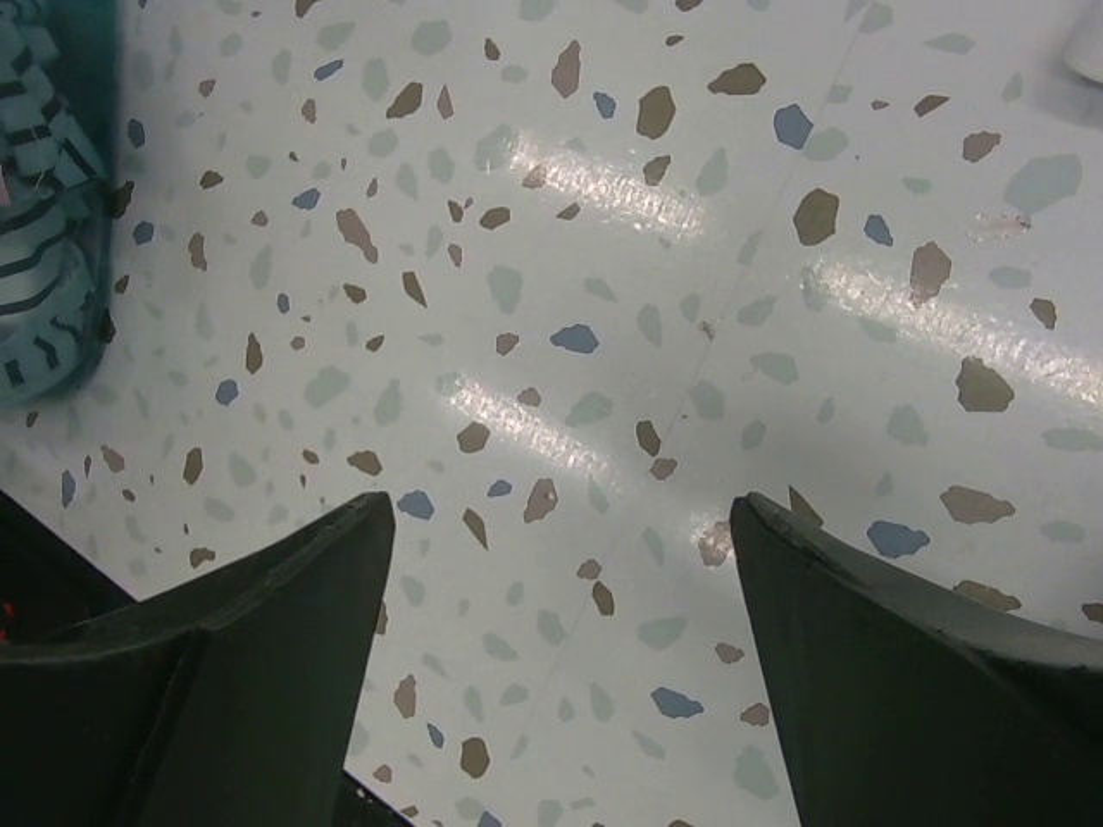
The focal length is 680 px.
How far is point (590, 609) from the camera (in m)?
0.271
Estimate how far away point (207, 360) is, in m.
0.340
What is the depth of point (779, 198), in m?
0.236
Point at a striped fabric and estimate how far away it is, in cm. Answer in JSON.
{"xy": [52, 167], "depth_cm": 32.5}
